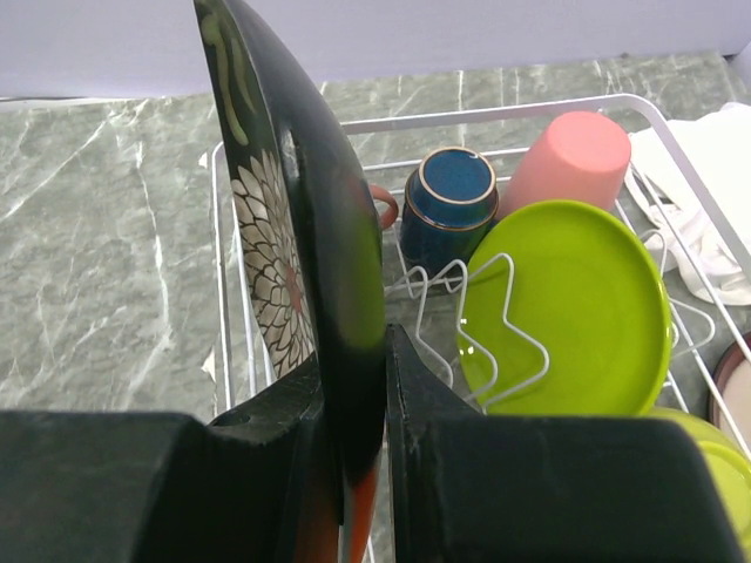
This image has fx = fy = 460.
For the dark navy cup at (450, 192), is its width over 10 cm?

no

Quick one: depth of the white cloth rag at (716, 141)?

44.1 cm

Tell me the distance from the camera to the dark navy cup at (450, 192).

29.4 cm

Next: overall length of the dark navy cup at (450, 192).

8.5 cm

